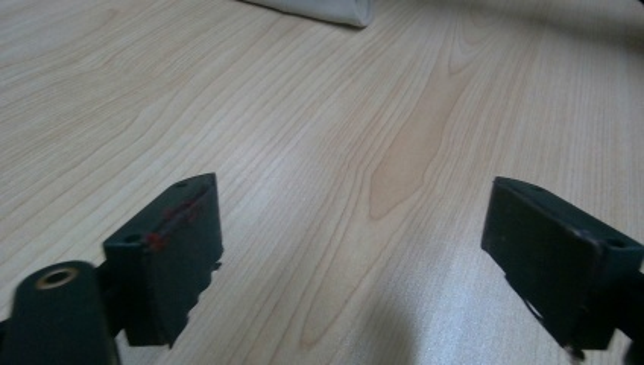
Point x=319, y=43 appears at a camera distance of 22.4 cm.
The camera's distance to point x=22, y=234 comes out to 12.6 cm.
Point x=427, y=294 lies at roughly 12.6 cm from the camera.
Of point x=61, y=152 and point x=224, y=58, the one in front from the camera's view is point x=61, y=152.
Measured from the camera, point x=278, y=28 is 23.2 cm away.
In camera coordinates, point x=337, y=184 has a depth of 15.4 cm.
A straight line from point x=22, y=234 to point x=278, y=28 would be 18.8 cm long.
